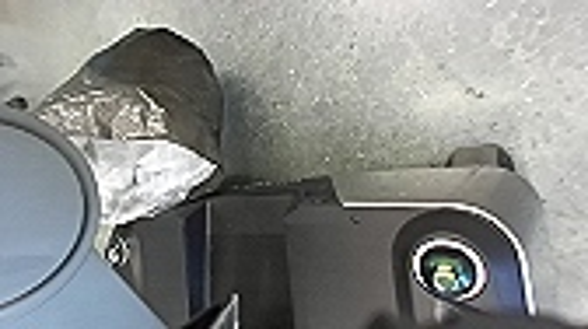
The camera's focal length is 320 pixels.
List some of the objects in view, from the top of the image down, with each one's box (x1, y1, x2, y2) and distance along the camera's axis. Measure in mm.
- gray round plastic object: [0, 108, 164, 329]; 178 mm
- black projector: [168, 147, 539, 329]; 318 mm

